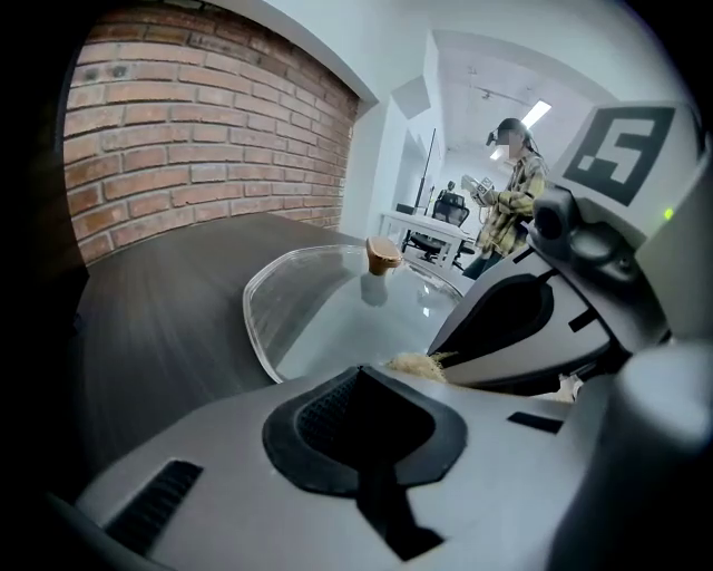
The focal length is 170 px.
<question>Who is nearer to the camera, the lid near (323, 312) or the surface at (257, 153)?
A. the surface at (257, 153)
B. the lid near (323, 312)</question>
<answer>B</answer>
<question>Who is nearer to the camera, the surface at (408, 212) or the surface at (338, 354)?
A. the surface at (338, 354)
B. the surface at (408, 212)</question>
<answer>A</answer>
<question>Who is nearer to the camera, the surface at (420, 236) or the surface at (234, 312)?
A. the surface at (234, 312)
B. the surface at (420, 236)</question>
<answer>A</answer>
